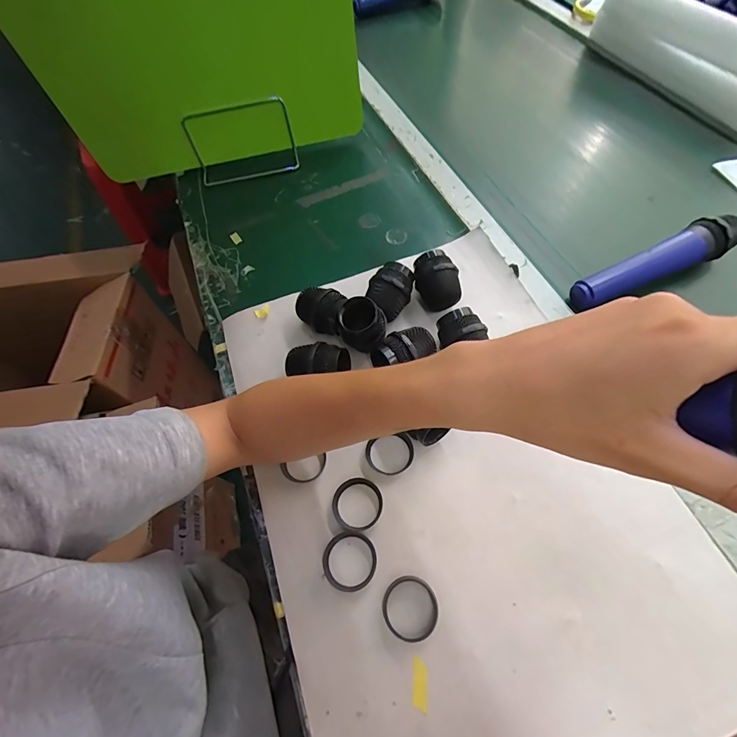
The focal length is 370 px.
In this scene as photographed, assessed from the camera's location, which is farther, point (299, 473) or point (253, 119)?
point (253, 119)

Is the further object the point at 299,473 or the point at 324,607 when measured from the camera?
the point at 299,473

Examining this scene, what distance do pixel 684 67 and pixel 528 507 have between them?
74.7cm

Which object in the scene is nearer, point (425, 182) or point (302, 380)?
point (302, 380)

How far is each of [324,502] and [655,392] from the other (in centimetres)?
27.5

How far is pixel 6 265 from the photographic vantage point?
897 millimetres

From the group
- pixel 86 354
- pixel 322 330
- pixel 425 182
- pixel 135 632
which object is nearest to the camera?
pixel 135 632

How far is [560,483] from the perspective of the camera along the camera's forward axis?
33.0 centimetres

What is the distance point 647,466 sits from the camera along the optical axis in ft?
0.475

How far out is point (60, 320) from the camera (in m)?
0.886

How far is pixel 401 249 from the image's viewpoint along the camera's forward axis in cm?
47.7

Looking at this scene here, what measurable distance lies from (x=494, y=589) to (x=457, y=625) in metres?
0.040

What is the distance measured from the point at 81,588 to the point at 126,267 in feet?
2.568

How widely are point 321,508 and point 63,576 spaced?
0.606 ft

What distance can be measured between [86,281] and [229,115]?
523 millimetres

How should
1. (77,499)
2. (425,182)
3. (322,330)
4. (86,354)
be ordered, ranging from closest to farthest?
(77,499)
(322,330)
(425,182)
(86,354)

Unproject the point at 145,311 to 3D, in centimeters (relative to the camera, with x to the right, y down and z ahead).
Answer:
(-49.6, -12.6, 82.2)

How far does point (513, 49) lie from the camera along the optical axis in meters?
1.609

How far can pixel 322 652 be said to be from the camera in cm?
28.7

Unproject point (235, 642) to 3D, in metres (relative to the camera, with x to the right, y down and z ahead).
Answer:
(-0.130, 0.268, 0.362)

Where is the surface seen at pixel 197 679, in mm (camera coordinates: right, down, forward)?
(-132, 241, 287)

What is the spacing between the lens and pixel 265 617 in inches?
15.98

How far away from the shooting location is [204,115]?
0.536 metres
